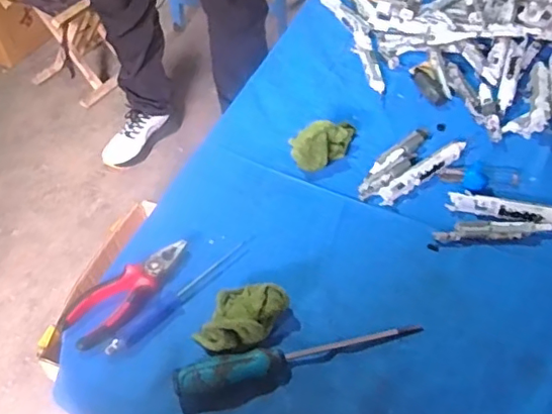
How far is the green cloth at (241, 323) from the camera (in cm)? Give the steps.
Endpoints: (192, 337), (288, 296)
Real size ≈ 10.4 cm
Size in the image = √((288 - 192)² + (337 - 296)²) = 104 px
Focal length ≈ 570 px
Depth = focal length · real size / size in the image = 570 · 10.4 / 104 = 57.0 cm
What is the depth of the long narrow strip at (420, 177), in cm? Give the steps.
Endpoints: (379, 202), (466, 142)
Real size ≈ 12.9 cm
Size in the image = √((466 - 379)² + (202 - 142)²) = 106 px
Depth = focal length · real size / size in the image = 570 · 12.9 / 106 = 69.4 cm
